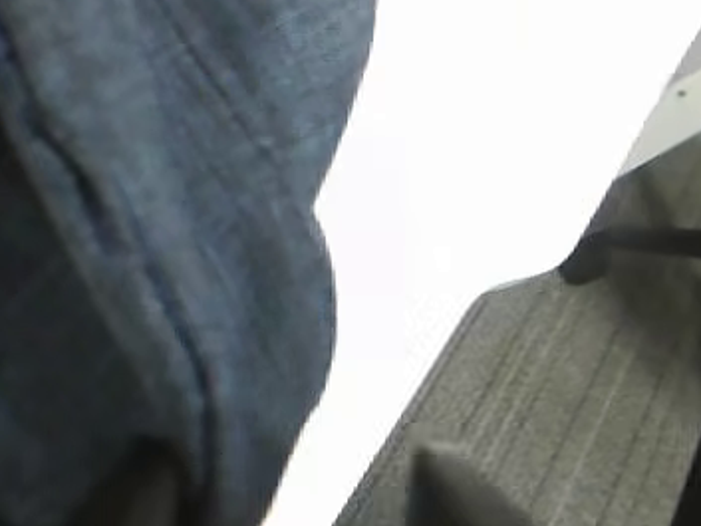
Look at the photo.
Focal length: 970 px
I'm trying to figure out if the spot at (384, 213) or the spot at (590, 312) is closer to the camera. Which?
spot at (384, 213)
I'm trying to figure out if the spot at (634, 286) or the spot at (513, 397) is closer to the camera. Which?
spot at (513, 397)
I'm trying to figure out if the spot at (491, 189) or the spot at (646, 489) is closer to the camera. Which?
spot at (491, 189)
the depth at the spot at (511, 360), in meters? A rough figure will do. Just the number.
1.4
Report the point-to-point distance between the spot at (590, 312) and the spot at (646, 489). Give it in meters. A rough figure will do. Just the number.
0.3
